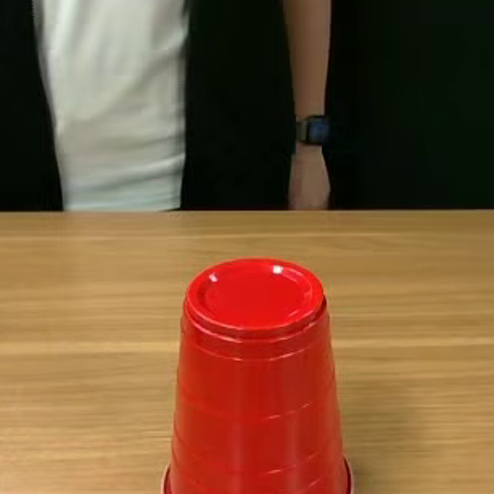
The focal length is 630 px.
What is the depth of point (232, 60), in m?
0.657
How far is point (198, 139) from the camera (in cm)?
68.3
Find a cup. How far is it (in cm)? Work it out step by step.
Location: (258, 481)
Endpoints: (176, 411), (338, 411)
Size in pixels = 338 - 176 = 162 px
Real size ~ 7.5 cm
Depth = focal length * real size / size in pixels = 630 * 7.5 / 162 = 29.2 cm
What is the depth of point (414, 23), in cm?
85.2
